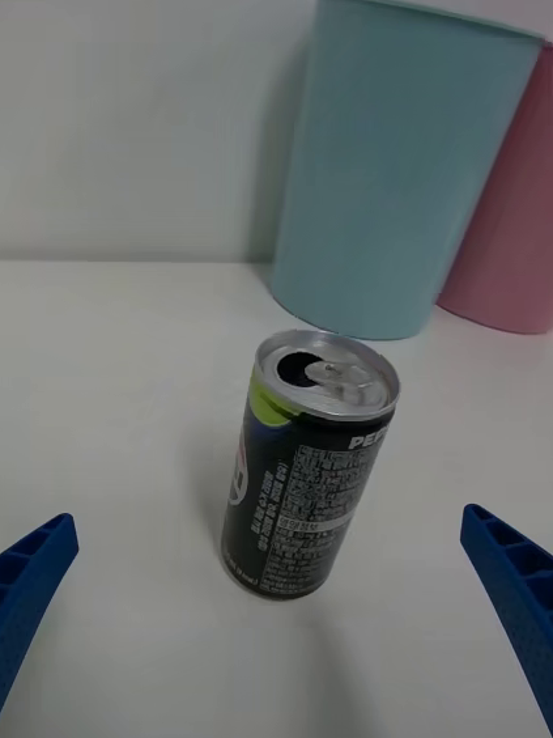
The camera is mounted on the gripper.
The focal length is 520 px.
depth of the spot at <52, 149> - 406 mm
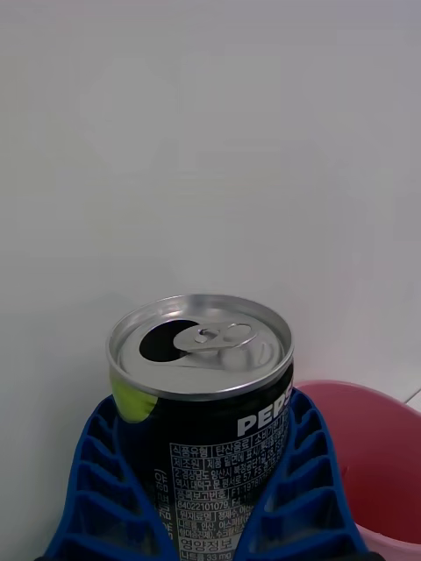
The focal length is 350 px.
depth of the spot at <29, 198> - 149 mm
